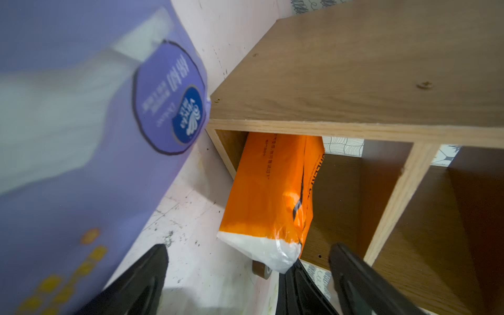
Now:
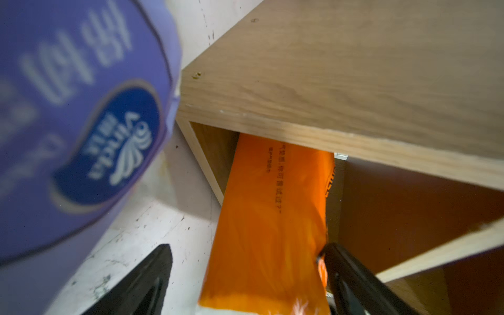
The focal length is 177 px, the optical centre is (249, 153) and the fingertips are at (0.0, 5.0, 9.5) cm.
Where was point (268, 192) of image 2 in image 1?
[262, 167]
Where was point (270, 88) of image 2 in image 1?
[261, 102]
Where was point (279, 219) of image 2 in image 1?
[267, 182]
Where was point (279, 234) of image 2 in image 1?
[266, 191]
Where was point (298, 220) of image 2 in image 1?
[279, 183]
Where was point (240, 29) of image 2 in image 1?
[245, 63]
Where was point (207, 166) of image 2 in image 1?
[228, 159]
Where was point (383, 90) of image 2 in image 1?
[328, 93]
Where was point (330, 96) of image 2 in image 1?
[296, 102]
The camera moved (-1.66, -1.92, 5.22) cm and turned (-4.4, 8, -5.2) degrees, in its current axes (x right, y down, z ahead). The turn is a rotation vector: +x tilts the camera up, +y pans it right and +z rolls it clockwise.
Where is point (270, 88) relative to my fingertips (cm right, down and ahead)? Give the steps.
Same point in image 1: (261, 102)
Lens distortion: small
With the camera's turn undone = (261, 102) rotated by (4.4, -8, 5.2) degrees = (242, 87)
Disparity in x = 242 − 270 = -28 px
Pixels from centre = 242 − 249 = -7 px
Depth = (focal length × move right − pixels from centre × move ahead) ÷ disparity = (177 × (-1.66) − (-7) × 5.22) ÷ (-28) = (-293.82 − (-36.54)) ÷ (-28) = -257.28 ÷ (-28) = 9.2 cm
Right of the camera ≈ 1.1 cm
Down from the camera ≈ -3.2 cm
Offset = (right, down, depth) − fingertips = (1.1, -3.2, 9.2) − (0.0, 5.0, 9.5) = (1.1, -8.2, -0.3) cm
Between the fingers? no
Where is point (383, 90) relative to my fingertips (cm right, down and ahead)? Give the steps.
Same point in image 1: (328, 93)
Lens distortion: small
With the camera's turn undone = (328, 93) rotated by (4.4, -8, 5.2) degrees = (307, 87)
Disparity in x = 307 − 383 = -76 px
Pixels from centre = 307 − 249 = 58 px
Depth = (focal length × move right − pixels from centre × move ahead) ÷ disparity = (177 × (-1.66) − 58 × 5.22) ÷ (-76) = (-293.82 − 302.76) ÷ (-76) = -596.58 ÷ (-76) = 7.8 cm
Right of the camera ≈ 6.0 cm
Down from the camera ≈ -2.6 cm
Offset = (right, down, depth) − fingertips = (6.0, -2.6, 7.8) − (0.0, 5.0, 9.5) = (6.0, -7.6, -1.7) cm
Between the fingers? no
